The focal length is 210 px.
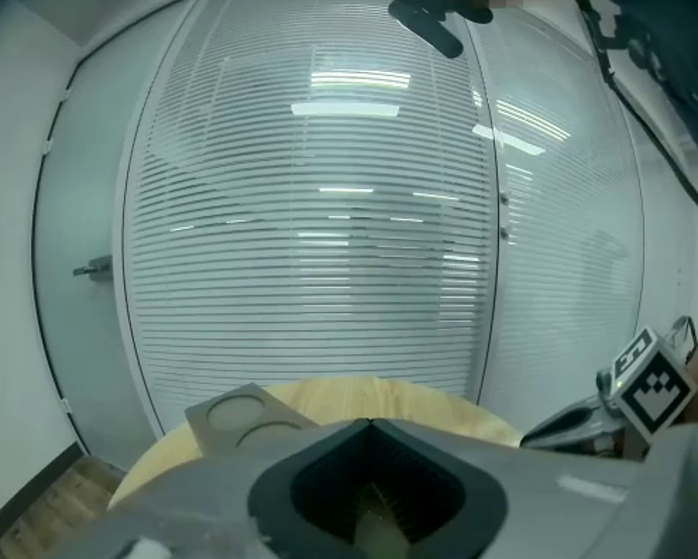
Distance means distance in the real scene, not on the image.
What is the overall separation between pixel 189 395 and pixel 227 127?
0.765 m

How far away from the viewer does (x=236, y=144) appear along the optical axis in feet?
1.607

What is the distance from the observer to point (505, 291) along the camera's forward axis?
21.39 inches

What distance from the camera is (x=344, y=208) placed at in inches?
20.19

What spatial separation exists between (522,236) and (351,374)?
65.3 cm

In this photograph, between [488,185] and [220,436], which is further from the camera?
[488,185]

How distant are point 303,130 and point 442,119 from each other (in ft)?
1.247

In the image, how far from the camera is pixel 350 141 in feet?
1.663

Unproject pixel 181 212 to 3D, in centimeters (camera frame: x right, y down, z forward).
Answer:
(-44.3, -18.8, 48.6)

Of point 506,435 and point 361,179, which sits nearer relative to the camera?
point 506,435

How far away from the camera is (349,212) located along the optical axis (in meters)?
0.514

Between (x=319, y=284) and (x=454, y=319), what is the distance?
1.239ft

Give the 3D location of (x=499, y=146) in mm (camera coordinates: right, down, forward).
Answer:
(443, -419, 514)

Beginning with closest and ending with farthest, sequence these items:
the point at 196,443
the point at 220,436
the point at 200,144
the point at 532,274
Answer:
the point at 220,436, the point at 196,443, the point at 200,144, the point at 532,274

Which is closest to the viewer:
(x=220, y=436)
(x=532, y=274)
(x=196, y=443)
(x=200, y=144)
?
(x=220, y=436)

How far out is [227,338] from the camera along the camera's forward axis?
504 millimetres

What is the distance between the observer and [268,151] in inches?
19.54

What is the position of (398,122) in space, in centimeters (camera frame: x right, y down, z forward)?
(12.5, -42.8, 50.9)

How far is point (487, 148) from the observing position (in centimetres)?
52.1

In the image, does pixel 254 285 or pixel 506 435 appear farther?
pixel 254 285

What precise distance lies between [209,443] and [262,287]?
0.378 m

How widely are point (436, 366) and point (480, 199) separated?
19.31 inches

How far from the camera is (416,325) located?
0.533m
